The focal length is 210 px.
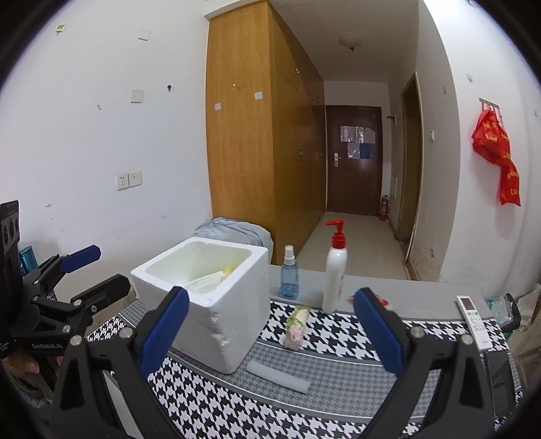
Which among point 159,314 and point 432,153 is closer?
point 159,314

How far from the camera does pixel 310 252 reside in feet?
7.641

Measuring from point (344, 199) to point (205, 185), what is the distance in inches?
111.56

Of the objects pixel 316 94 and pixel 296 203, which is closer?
pixel 296 203

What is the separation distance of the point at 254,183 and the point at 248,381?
138.5 centimetres

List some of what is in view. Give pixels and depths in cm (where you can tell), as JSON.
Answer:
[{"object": "pump bottle", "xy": [335, 277], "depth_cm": 37.4}, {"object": "bench", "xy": [338, 382], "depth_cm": 24.6}, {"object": "floral soft roll", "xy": [297, 326], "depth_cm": 33.3}, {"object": "remote", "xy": [475, 321]}, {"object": "blue spray bottle", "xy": [289, 277], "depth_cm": 45.2}, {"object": "pale foam tube", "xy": [278, 377], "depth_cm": 26.1}]

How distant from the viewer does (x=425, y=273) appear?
1.315 meters

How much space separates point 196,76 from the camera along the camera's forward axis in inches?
49.40

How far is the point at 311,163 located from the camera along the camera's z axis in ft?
8.334

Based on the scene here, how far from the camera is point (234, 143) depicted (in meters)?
1.467

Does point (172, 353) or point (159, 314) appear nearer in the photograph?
point (159, 314)

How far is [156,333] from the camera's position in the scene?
69mm

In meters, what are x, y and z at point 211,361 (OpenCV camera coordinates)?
(-0.092, 0.206, 0.267)

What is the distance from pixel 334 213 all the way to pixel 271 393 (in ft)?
12.288

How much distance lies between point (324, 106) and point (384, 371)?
393.1cm

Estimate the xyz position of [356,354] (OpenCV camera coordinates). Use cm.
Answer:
(15.2, 22.1, 29.3)

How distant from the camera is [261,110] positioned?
4.255ft

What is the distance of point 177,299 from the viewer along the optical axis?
3.70 inches
